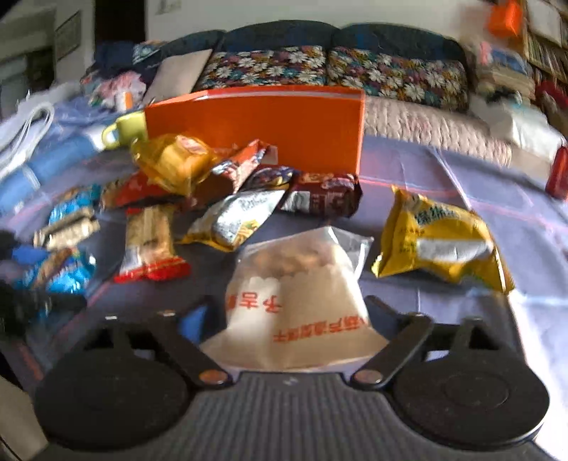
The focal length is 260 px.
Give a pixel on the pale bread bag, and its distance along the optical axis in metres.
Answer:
[298, 293], 0.114 metres

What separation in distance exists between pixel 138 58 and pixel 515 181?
1.99m

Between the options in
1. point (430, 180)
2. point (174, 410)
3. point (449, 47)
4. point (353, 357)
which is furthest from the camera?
point (449, 47)

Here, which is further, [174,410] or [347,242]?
[347,242]

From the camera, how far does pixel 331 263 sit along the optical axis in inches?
4.66

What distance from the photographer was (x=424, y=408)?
0.04 metres

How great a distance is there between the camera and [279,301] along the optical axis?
11.5cm

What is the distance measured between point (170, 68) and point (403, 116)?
143.1 centimetres

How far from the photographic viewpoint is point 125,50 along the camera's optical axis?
45.93 inches

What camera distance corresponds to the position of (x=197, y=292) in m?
0.17

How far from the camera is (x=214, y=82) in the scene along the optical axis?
123.9 cm

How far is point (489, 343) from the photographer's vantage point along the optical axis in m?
0.06

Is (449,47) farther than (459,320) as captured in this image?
Yes

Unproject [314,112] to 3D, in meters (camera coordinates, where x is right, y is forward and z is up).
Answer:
(0.021, 0.240, 0.120)

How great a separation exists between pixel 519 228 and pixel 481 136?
2.228 feet

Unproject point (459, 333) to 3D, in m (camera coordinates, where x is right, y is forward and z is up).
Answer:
(0.054, 0.069, -0.032)

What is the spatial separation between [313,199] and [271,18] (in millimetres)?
1802

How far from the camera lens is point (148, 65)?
1.30 m
